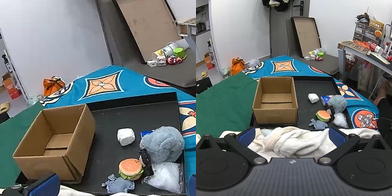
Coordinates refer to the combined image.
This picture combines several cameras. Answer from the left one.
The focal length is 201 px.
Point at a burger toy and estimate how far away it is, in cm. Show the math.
Location: (130, 169)
Edge pixels: (118, 169), (143, 169)
Span in the image = 143 - 118 = 25 px
True span ≈ 5.1 cm
Distance from the camera = focal length · true span / span in the image = 201 · 5.1 / 25 = 41.0 cm
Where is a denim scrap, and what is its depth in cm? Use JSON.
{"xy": [119, 186], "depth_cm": 40.1}
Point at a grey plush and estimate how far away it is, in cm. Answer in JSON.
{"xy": [162, 144], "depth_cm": 39.7}
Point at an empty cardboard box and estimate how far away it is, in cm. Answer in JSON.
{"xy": [56, 148], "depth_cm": 54.6}
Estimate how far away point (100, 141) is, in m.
0.55
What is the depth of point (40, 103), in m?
0.84
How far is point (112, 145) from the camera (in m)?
0.53
